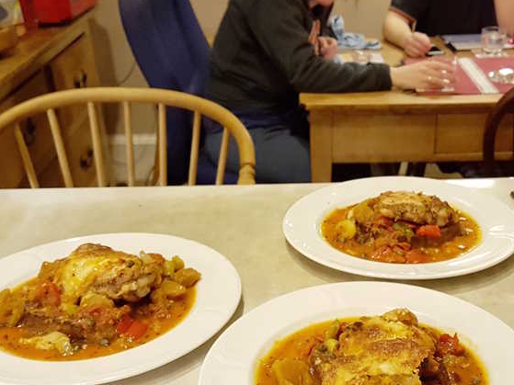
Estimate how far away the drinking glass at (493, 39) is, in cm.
268.0
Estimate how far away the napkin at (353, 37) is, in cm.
286.4
